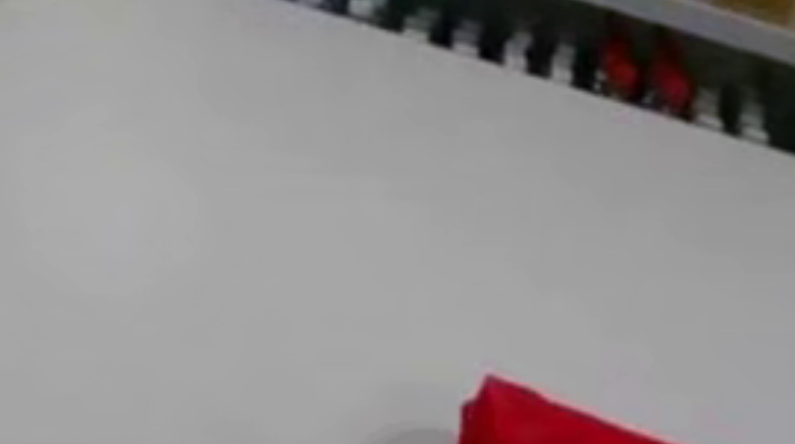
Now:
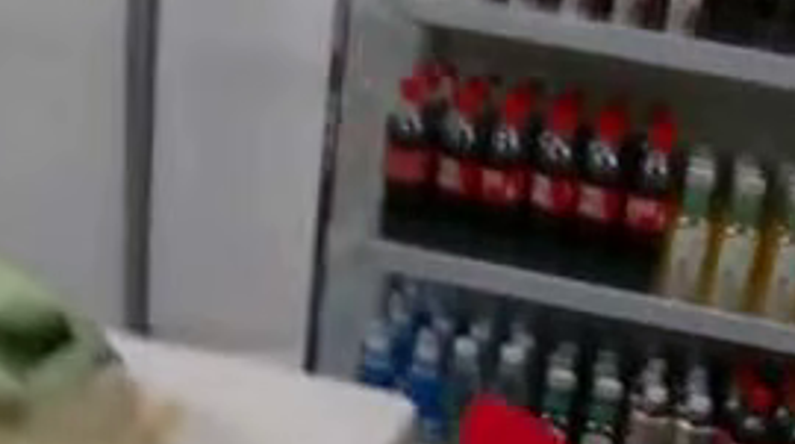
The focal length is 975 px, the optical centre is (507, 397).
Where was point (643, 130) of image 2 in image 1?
out of view
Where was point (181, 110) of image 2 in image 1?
out of view
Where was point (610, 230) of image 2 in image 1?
out of view
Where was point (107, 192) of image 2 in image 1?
out of view
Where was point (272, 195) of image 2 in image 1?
out of view
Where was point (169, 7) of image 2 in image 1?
out of view
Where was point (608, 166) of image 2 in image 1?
out of view
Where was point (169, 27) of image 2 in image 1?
out of view
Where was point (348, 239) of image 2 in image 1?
out of view
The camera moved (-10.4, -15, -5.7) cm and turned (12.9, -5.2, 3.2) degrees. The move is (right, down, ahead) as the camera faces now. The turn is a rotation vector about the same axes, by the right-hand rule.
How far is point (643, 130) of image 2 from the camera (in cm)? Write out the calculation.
In image 1: out of view, so can't triangulate
Depth ≈ 140.9 cm
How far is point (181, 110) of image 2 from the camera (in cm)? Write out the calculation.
In image 1: out of view, so can't triangulate
Depth ≈ 205.6 cm
